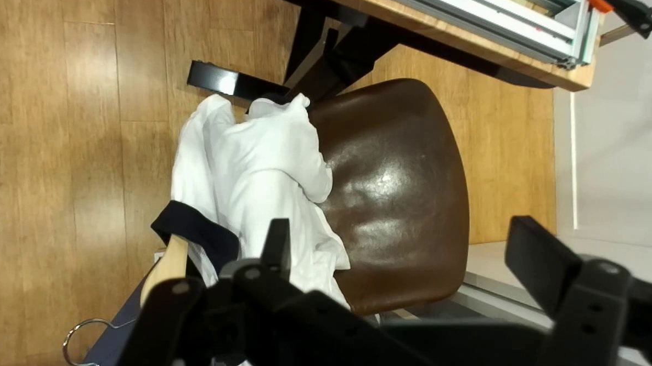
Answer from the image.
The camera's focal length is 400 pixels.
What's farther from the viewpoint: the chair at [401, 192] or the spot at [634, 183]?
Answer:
The farther one is the spot at [634, 183].
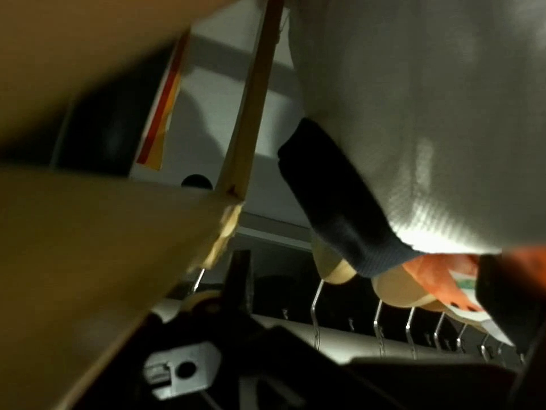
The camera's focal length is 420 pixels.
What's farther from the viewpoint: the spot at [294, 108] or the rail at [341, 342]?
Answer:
The farther one is the spot at [294, 108].
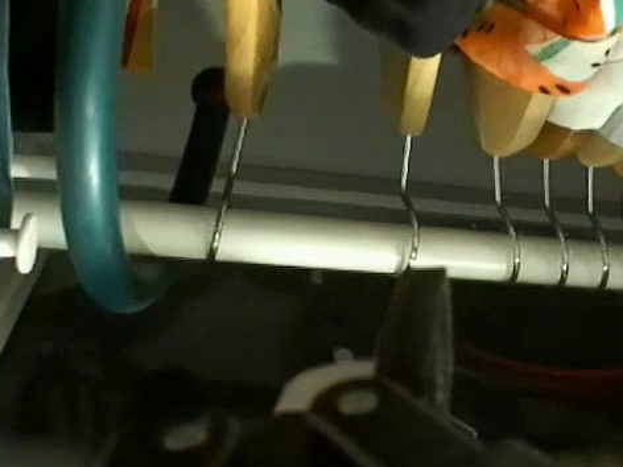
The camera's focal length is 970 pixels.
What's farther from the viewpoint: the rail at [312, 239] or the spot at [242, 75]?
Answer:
The farther one is the rail at [312, 239].
